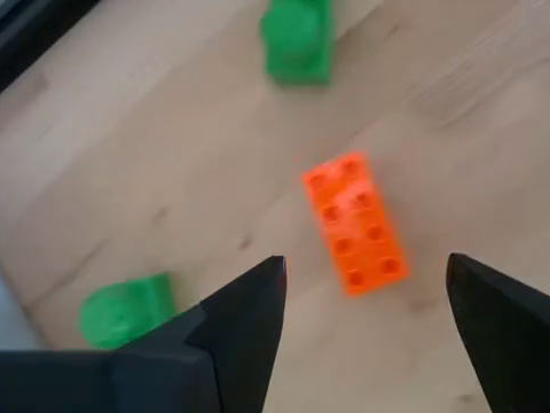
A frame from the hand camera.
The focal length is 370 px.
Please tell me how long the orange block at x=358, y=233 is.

Approx. 2.4 in

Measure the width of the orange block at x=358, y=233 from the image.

Approx. 1.2 in

